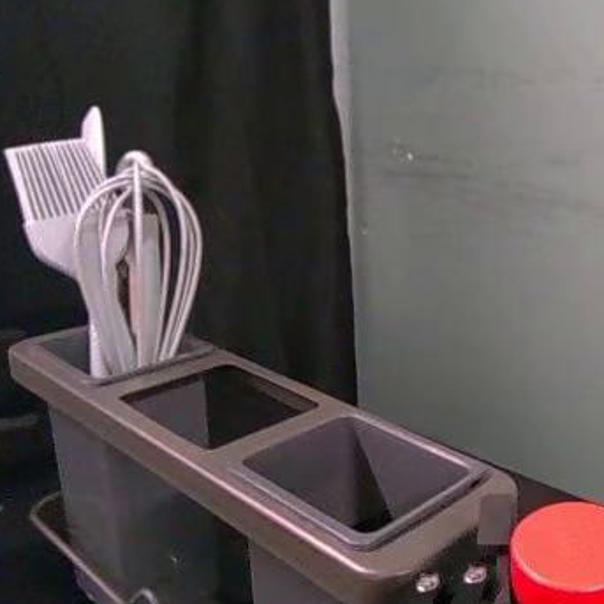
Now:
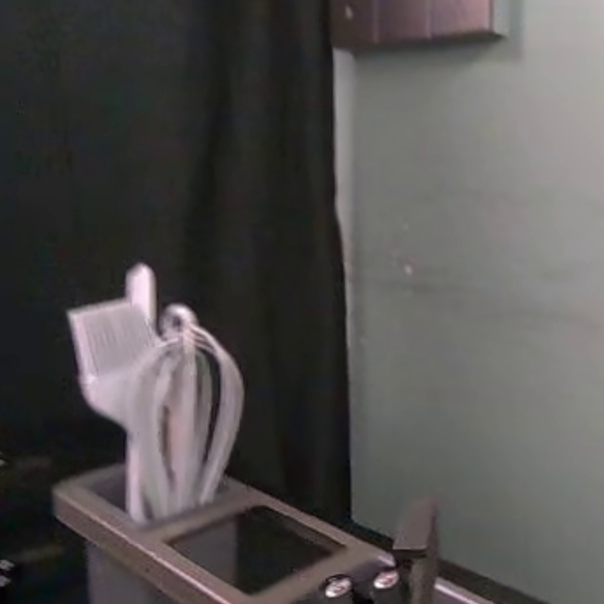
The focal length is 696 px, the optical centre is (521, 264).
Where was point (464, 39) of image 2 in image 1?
out of view
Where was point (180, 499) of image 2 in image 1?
[141, 357]
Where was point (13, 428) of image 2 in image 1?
[7, 314]
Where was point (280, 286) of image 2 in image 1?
[276, 173]
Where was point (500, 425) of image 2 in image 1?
[504, 317]
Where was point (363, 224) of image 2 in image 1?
[361, 109]
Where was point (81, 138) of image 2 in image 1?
[53, 7]
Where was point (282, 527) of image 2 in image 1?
[252, 387]
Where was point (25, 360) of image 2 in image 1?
[13, 245]
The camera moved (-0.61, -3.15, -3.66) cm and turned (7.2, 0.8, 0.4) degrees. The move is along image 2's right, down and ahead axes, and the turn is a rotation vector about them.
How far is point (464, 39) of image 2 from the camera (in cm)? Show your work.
In image 1: out of view, so can't triangulate
Depth by eye ≈ 82.8 cm
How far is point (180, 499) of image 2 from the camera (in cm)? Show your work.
In image 1: (141, 357)
Lens distortion: small
Corrected for the turn = (141, 357) rotated by (-7.2, -0.8, -0.4) degrees = (119, 452)
Shift in x = 119 - 180 = -61 px
Pixels from centre = 119 - 521 = -402 px
Depth = (focal length · move right - pixels from centre · move ahead) / shift = (696 · (-0.61) - (-402) · (-3.66)) / (-61) = (-424.56 - 1471.32) / (-61) = -1895.88 / (-61) = 31.1 cm
